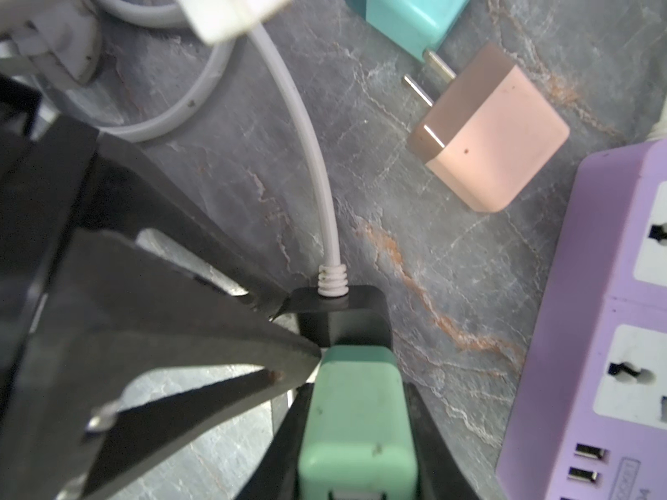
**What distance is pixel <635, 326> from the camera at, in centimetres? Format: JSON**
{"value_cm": 9.6}

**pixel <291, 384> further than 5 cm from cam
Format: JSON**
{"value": true}

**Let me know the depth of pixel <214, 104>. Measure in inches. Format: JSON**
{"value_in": 5.3}

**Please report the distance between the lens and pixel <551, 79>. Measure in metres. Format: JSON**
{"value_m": 0.116}

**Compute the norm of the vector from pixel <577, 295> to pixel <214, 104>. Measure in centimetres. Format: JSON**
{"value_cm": 17.6}

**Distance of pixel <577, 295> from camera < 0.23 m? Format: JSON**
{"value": true}

